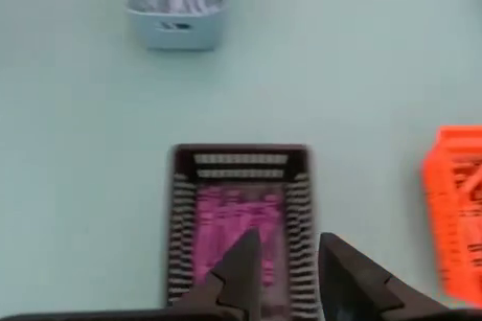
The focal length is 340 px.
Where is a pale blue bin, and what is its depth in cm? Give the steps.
Pixel: (168, 30)
Edges: (133, 25), (223, 25)
Apparent size = 223 - 133 = 90 px
Physical size: about 8.6 cm
Depth = focal length * physical size / apparent size = 340 * 8.6 / 90 = 32.5 cm
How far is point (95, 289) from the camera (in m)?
0.290
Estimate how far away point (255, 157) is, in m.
0.283
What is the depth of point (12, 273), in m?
0.289
